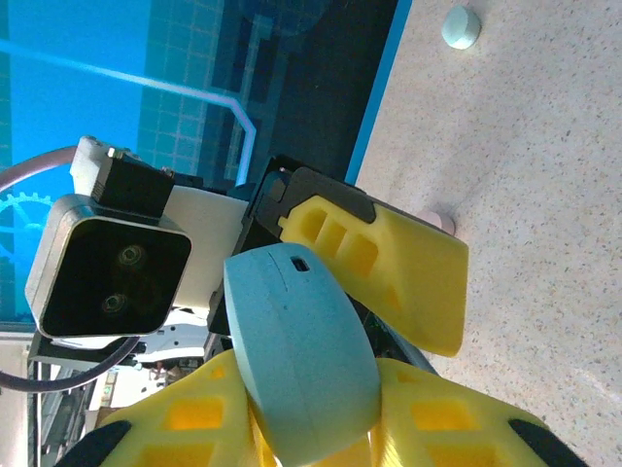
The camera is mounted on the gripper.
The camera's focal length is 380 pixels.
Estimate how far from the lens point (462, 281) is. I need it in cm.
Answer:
approx. 10.1 cm
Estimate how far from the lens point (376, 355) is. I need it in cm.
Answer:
approx. 56.3 cm
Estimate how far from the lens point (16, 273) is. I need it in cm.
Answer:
approx. 71.7 cm
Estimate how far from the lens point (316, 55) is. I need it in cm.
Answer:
approx. 70.6 cm
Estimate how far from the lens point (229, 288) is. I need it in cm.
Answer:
approx. 8.6 cm
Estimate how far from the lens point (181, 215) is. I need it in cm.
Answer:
approx. 15.3 cm
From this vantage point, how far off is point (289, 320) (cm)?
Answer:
approx. 7.7 cm
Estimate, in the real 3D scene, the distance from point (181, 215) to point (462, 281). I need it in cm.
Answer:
approx. 10.8 cm
